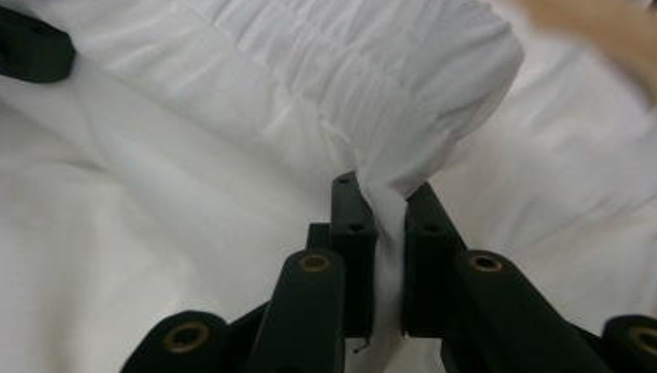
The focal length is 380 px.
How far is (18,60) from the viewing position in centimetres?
10.9

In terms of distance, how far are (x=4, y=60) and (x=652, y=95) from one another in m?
0.27

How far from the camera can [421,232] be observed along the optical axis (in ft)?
0.25

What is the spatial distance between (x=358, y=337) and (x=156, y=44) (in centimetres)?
13.1

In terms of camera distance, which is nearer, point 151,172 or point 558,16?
point 151,172

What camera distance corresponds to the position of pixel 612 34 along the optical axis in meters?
0.21

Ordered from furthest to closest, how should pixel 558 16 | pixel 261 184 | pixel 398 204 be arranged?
pixel 558 16
pixel 261 184
pixel 398 204

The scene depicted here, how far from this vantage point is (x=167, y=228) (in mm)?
151

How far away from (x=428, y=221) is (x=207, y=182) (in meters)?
0.10

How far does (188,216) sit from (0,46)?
2.88 inches

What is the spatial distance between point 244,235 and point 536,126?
15.0 cm

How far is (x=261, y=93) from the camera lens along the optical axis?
144 millimetres

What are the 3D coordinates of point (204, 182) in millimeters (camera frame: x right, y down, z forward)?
(-48, -1, 148)

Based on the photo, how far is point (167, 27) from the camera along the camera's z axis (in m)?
0.15

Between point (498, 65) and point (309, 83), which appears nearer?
point (498, 65)

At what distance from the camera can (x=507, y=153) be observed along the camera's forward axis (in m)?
0.18

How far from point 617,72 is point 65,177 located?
0.28m

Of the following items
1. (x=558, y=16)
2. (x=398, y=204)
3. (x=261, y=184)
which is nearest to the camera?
(x=398, y=204)

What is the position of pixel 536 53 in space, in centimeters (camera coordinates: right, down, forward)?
(11.6, -7.4, 20.7)

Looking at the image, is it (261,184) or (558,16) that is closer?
(261,184)

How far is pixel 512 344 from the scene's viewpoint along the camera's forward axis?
0.05 m

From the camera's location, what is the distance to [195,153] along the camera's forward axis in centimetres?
15.1

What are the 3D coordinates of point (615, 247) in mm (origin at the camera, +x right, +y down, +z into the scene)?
(123, 26, 157)
